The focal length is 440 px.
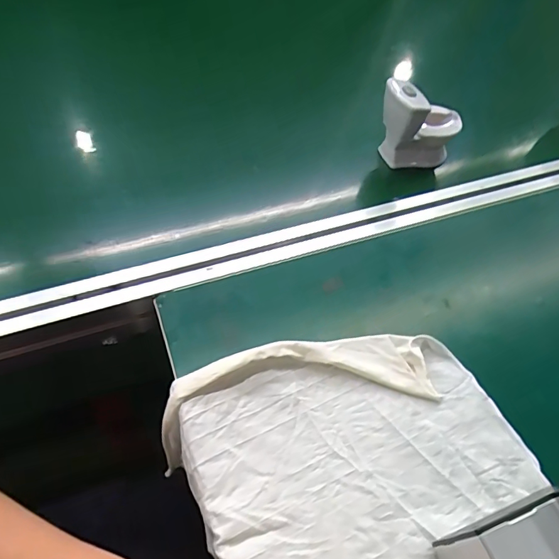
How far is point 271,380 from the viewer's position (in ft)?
1.240

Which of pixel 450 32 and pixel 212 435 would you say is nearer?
pixel 212 435

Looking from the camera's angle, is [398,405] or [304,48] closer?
[398,405]

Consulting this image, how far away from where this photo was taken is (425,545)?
0.314m

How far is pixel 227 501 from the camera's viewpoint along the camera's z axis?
0.324m

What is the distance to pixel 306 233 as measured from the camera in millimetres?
483

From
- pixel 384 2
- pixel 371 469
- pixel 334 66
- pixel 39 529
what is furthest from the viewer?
pixel 334 66

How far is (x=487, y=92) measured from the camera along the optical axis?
1.576 meters

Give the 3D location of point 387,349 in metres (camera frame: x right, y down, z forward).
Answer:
(0.099, 0.064, 0.402)

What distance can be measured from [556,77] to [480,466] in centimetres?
177.4

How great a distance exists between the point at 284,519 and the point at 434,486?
0.118 m

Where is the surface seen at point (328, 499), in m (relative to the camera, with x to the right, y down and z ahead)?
(0.036, 0.164, 0.330)

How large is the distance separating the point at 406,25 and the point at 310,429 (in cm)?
124.7

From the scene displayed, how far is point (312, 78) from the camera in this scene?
1.198 m

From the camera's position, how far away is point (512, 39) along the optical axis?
4.832ft

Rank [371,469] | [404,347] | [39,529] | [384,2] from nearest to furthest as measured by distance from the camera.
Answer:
[39,529] < [371,469] < [404,347] < [384,2]

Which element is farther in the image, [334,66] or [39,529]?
[334,66]

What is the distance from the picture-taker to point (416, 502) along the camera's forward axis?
1.090ft

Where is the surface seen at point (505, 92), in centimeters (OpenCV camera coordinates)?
(82.0, -67.8, 160.3)

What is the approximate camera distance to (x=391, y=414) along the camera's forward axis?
0.368 m

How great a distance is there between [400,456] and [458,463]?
0.046 metres

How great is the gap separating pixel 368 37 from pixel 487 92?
0.704 meters

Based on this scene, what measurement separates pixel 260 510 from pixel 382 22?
112.1 cm
